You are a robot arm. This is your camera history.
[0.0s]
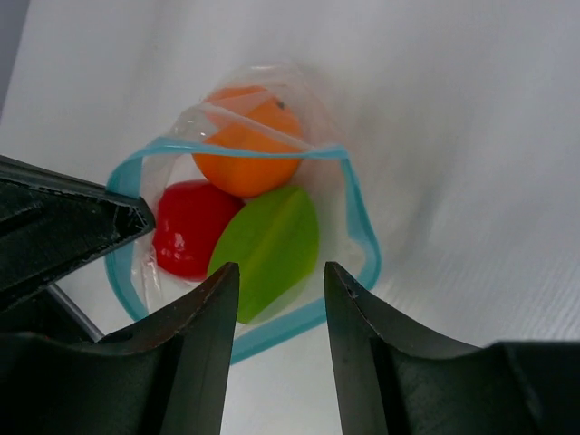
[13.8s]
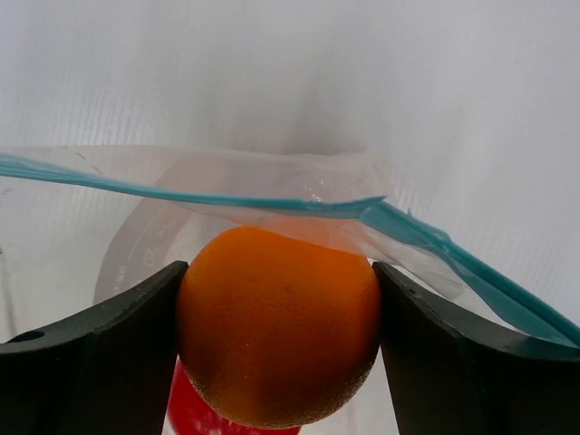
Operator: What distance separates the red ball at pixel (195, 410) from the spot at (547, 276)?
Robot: 22.7 centimetres.
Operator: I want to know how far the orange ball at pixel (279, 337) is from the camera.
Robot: 10.0 centimetres.
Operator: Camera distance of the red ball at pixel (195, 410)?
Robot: 18.0 centimetres.
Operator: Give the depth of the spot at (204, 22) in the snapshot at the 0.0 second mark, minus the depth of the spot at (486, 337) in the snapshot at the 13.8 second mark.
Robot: 24.8 centimetres.
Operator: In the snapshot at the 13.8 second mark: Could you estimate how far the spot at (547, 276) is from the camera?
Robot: 22.5 centimetres.
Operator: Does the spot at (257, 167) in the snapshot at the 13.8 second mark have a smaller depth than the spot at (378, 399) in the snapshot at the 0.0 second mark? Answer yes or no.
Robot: No.
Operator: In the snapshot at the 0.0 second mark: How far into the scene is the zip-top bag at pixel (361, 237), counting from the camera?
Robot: 24.8 centimetres.
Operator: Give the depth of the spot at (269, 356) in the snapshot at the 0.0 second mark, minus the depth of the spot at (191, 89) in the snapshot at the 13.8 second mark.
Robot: 7.4 centimetres.
